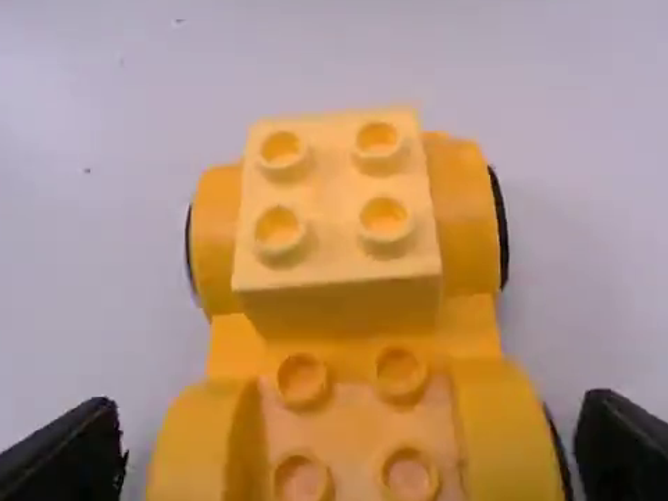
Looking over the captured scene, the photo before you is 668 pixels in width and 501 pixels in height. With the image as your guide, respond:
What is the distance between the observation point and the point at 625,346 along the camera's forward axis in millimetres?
107

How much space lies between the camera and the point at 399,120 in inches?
3.71

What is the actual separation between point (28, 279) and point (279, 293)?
0.086 meters

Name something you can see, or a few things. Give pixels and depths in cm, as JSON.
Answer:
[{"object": "pale yellow block", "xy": [339, 197], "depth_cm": 8.7}]

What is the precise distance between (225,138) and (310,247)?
0.267ft

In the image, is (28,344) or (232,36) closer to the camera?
(28,344)

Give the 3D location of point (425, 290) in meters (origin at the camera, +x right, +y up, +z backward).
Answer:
(0.014, -0.006, -0.083)

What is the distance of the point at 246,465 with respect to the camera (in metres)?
0.080

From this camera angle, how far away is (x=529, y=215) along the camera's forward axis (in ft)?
0.413

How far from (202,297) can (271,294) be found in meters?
0.023

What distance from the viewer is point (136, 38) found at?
0.612ft

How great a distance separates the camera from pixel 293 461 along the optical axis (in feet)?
0.264

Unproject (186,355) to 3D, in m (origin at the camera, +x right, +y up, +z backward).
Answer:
(-0.031, -0.023, -0.119)

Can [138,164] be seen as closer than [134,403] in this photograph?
No

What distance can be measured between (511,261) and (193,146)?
0.091m

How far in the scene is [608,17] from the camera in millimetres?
160

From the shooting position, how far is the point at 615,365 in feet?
0.344
